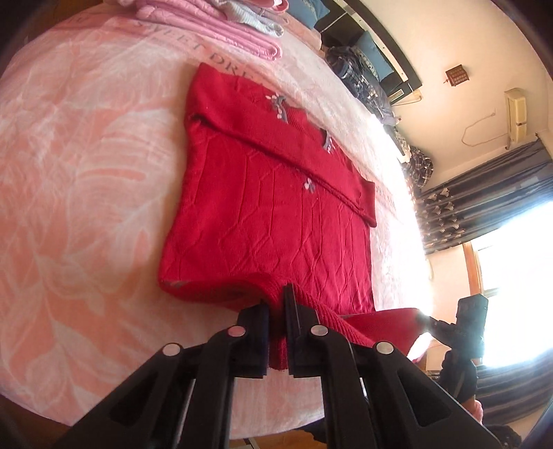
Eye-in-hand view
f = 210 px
Point to the red sweater. If it isn't there, say n/a.
Answer: column 270, row 210
I want to know how far pixel column 167, row 324 is from the camera. Answer in inches. Round it. Write numbers in words.
Answer: six inches
Distance from camera to pixel column 333, row 237: does it exceed 30 inches?
Answer: no
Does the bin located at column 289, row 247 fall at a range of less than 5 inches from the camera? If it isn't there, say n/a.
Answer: n/a
